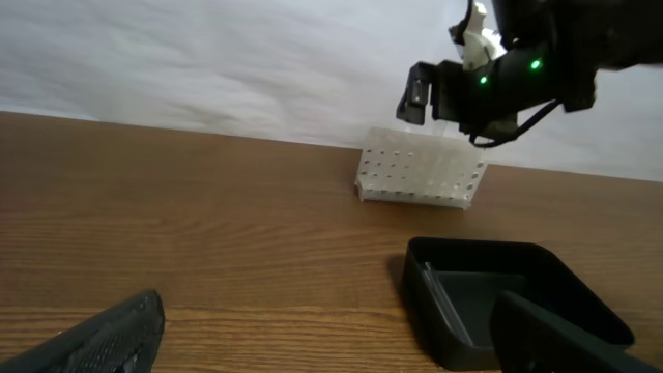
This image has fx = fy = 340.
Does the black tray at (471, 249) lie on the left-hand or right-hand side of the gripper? The answer is right.
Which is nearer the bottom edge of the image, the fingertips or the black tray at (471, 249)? The fingertips are closer to the bottom edge than the black tray at (471, 249).
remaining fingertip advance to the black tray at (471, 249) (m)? 0.240m from the fingertips.
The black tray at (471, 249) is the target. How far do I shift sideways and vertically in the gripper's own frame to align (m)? It's 0.158m to the right and 0.155m down in the gripper's frame.
